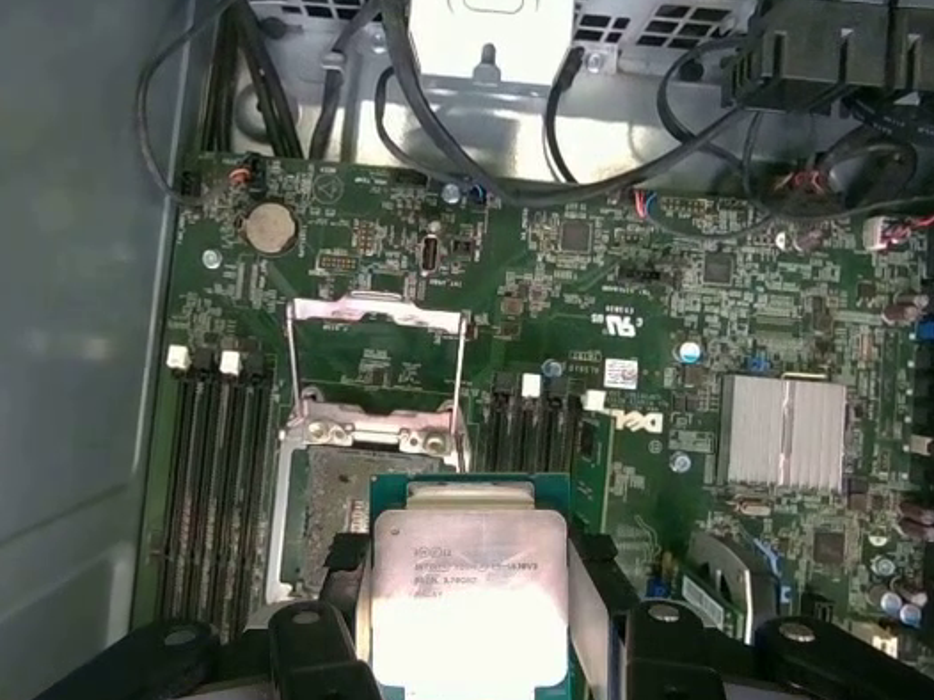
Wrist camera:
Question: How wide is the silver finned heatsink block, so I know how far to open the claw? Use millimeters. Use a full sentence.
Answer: To grasp the silver finned heatsink block, the gripper must open about 46 millimeters.

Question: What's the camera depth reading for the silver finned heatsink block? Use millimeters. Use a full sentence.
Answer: Seen from the camera, the silver finned heatsink block lies at a depth of 268 millimeters.

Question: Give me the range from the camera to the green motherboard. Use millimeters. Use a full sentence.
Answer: The z-distance from the camera to the green motherboard is 282 millimeters.

